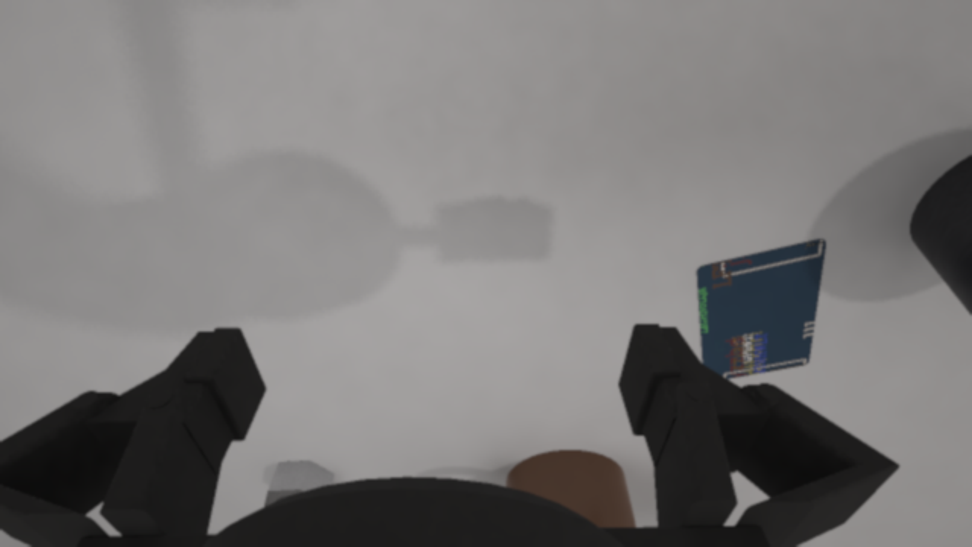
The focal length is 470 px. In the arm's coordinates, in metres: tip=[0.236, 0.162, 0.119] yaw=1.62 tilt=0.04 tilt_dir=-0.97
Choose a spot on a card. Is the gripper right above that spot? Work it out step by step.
Card: pixel (760, 309)
Spot straight below the gripper: (459, 193)
Offset right in the image ≈ 0.144 m
Offset up in the image ≈ -0.060 m
Image right, in the arm's axes = (cos(yaw), sin(yaw)) = (cos(1.62), sin(1.62)) = (-0.049, 0.999)
Image up, in the arm's axes = (-sin(yaw), cos(yaw)) = (-0.999, -0.049)
Move = offset right × image right + offset up × image up = 0.144 × (-0.049, 0.999) + (-0.060) × (-0.999, -0.049) = (0.053, 0.147) m
Goal = tip + move = (0.236, 0.162) + (0.053, 0.147) = (0.289, 0.309) m
Length of the move = √(0.053² + 0.147²) = 0.156 m
Lined up (within 0.02 m)? 0.156 ≥ 0.02, so no
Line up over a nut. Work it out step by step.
Nut: pixel (296, 479)
Spot straight below the gripper: (459, 193)
Offset right in the image ≈ -0.112 m
Offset up in the image ≈ -0.205 m
Image right, in the arm's axes = (cos(yaw), sin(yaw)) = (cos(1.62), sin(1.62)) = (-0.049, 0.999)
Image up, in the arm's axes = (-sin(yaw), cos(yaw)) = (-0.999, -0.049)
Move = offset right × image right + offset up × image up = -0.112 × (-0.049, 0.999) + (-0.205) × (-0.999, -0.049) = (0.210, -0.102) m
Goal = tip + move = (0.236, 0.162) + (0.210, -0.102) = (0.446, 0.060) m
Length of the move = √(0.210² + (-0.102)²) = 0.233 m
Lined up already (within 0.02 m)? 0.233 ≥ 0.02, so no
